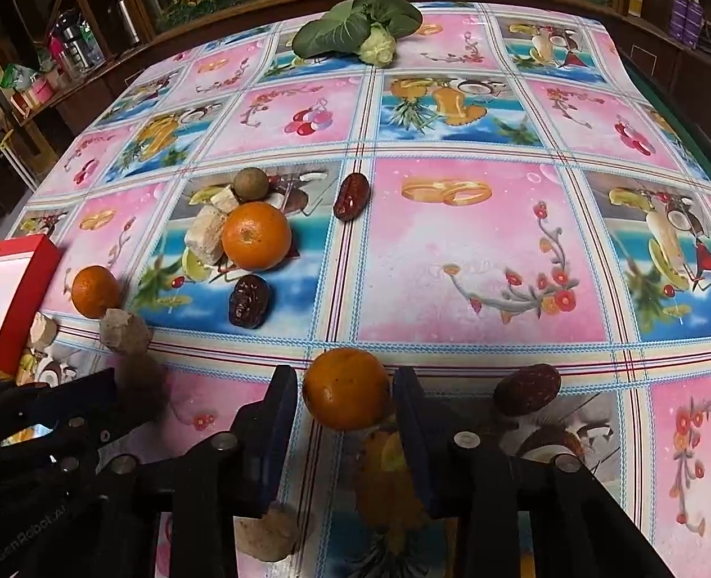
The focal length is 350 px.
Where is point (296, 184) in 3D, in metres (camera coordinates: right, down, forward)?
(-0.038, -0.068, 0.215)

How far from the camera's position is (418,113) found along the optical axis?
247mm

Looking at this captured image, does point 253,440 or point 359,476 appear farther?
point 359,476

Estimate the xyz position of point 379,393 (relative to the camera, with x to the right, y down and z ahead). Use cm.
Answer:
(0.9, 3.7, 11.8)

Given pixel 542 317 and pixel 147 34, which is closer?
pixel 542 317

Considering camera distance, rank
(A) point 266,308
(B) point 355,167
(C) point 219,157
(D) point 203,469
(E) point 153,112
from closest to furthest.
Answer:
(D) point 203,469, (A) point 266,308, (B) point 355,167, (C) point 219,157, (E) point 153,112

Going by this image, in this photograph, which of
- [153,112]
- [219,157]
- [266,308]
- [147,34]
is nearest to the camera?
[266,308]

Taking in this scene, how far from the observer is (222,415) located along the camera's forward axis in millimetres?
141

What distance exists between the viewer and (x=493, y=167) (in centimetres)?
20.2

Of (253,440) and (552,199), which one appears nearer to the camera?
(253,440)

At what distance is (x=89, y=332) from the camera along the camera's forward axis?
17.8cm

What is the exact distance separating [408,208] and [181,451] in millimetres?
173

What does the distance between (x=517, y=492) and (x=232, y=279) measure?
16.7cm

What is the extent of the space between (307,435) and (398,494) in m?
0.044

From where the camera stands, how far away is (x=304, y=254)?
0.184m

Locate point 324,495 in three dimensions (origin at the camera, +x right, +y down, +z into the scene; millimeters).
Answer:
(-11, 81, 119)

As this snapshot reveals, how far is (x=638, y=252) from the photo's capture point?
0.154 m

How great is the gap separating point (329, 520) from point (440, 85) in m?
0.332

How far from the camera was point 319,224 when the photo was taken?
0.194 metres

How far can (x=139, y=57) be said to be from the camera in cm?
97.2

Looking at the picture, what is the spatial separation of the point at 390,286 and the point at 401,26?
0.323 metres

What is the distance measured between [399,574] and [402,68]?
393mm

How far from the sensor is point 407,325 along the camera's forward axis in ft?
0.505
